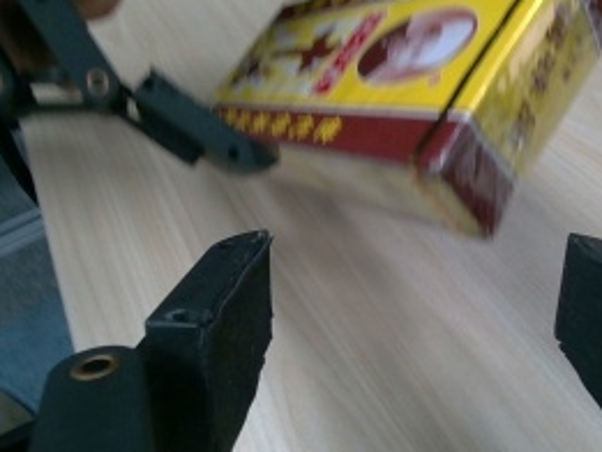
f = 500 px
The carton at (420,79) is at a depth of 10 cm.
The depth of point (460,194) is 9 cm.
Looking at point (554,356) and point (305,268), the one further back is point (305,268).
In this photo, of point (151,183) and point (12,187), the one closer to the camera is point (151,183).
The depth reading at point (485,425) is 15 cm.
